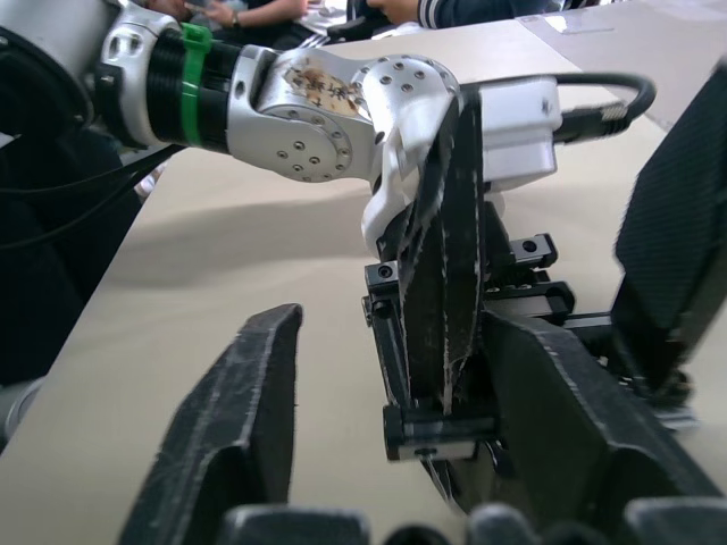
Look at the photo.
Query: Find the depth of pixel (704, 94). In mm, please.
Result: Depth: 78 mm.
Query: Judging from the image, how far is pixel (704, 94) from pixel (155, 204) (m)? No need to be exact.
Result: About 0.34 m apart.
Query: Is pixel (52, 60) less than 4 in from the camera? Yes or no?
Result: no
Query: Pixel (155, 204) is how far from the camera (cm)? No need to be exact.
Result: 33 cm or so.
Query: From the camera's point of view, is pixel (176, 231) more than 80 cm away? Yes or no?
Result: no
